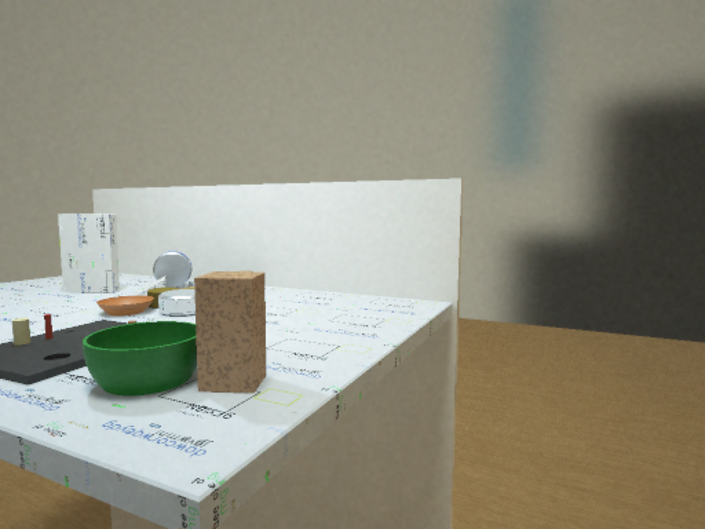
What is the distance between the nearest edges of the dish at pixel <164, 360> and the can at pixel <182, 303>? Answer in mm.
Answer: 240
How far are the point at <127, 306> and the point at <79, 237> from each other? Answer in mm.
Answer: 329
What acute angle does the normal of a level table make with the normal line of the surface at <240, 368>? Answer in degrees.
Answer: 90
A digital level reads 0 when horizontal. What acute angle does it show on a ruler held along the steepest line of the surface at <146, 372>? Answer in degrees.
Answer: 76
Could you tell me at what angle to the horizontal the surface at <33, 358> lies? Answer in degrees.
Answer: 0
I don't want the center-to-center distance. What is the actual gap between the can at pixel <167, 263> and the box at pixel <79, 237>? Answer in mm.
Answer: 70
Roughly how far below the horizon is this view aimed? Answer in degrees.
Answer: 6
